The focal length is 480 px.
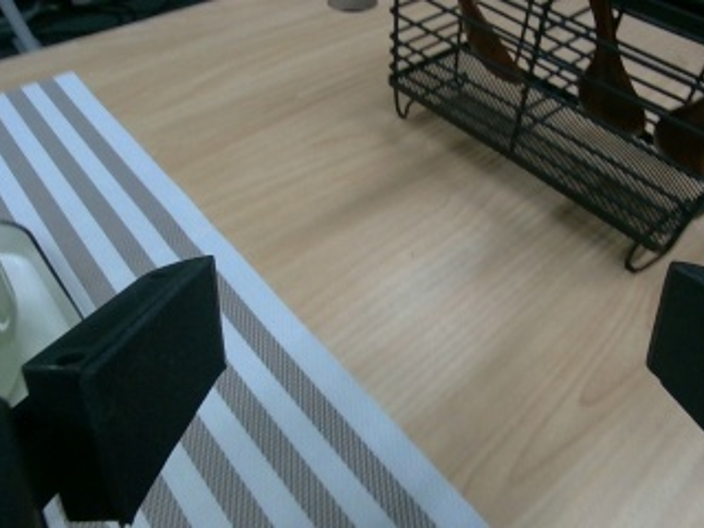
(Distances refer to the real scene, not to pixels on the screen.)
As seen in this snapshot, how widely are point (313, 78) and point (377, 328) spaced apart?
0.234 m

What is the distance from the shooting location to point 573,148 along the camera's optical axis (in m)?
0.311

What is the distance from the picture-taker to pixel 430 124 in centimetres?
33.5

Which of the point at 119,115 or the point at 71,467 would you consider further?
the point at 119,115

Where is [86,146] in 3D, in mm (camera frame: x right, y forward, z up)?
(-174, 330, 78)

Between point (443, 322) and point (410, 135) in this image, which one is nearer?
point (443, 322)

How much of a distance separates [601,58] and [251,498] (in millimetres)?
258

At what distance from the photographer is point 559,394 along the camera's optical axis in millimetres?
205

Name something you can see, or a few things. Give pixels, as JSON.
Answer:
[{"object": "rack", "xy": [573, 122]}]

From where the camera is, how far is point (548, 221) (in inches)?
10.72

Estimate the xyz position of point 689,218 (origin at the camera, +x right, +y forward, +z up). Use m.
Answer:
(0.158, 0.209, 0.021)

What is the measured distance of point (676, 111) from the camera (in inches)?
8.68

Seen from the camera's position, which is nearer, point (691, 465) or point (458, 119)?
point (691, 465)

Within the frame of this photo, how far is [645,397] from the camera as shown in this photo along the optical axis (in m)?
0.202

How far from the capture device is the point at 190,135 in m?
0.334

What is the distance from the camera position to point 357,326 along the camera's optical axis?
233mm

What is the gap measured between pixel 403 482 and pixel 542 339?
0.094 meters

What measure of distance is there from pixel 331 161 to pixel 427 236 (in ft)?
0.288
